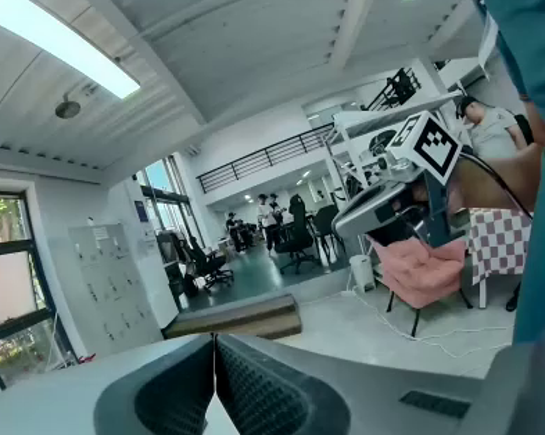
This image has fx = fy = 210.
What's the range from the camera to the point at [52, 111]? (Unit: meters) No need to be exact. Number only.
1.2
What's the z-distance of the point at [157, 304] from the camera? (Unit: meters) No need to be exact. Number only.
2.6
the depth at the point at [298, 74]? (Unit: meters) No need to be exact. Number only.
2.9
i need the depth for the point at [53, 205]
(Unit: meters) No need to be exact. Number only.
1.8
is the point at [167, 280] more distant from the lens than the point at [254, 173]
no
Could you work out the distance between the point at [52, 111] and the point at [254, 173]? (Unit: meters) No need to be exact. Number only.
4.5
